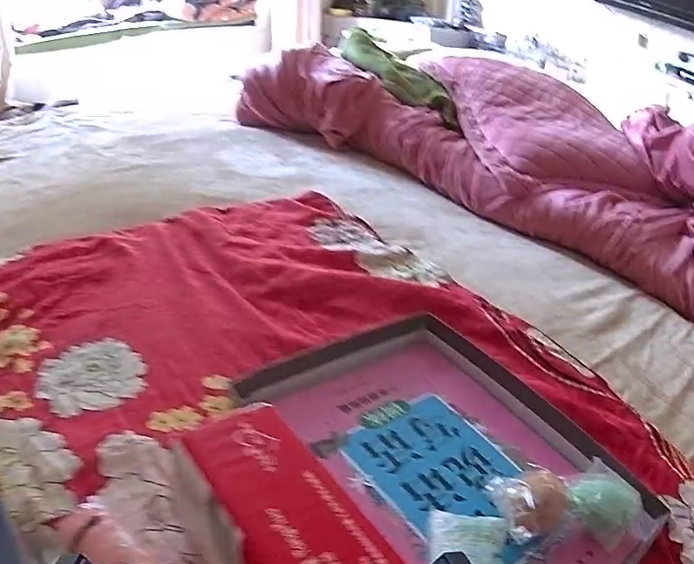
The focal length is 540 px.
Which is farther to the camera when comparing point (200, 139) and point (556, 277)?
point (200, 139)

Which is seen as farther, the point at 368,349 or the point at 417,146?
the point at 417,146

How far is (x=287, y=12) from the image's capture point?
2.881 m

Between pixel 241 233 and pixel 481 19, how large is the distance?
8.808 ft

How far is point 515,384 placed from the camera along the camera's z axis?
0.462 metres

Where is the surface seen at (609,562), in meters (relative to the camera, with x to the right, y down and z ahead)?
(0.208, 0.193, 0.329)

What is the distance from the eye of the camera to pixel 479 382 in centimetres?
49.3

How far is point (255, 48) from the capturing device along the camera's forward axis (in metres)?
3.024

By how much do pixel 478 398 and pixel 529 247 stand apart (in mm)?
407

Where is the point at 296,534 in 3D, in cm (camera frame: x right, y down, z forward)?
(-2.3, 12.4, 24.3)

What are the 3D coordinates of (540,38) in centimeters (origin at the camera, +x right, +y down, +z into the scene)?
(101.3, -130.6, 246.0)

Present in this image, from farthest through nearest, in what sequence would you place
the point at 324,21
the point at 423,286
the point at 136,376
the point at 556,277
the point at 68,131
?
the point at 324,21, the point at 68,131, the point at 556,277, the point at 423,286, the point at 136,376

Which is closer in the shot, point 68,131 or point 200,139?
point 200,139

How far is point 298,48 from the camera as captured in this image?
3.966 feet

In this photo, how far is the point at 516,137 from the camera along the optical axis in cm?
94.6

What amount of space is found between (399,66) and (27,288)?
101.1cm

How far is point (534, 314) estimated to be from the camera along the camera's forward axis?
630 mm

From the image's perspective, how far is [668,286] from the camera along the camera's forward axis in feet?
2.367

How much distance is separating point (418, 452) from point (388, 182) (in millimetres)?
664

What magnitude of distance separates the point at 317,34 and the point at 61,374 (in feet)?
9.969

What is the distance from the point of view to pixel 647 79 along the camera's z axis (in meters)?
1.795

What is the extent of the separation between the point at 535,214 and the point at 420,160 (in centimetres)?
25.6

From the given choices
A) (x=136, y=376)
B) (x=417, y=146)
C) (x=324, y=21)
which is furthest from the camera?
(x=324, y=21)
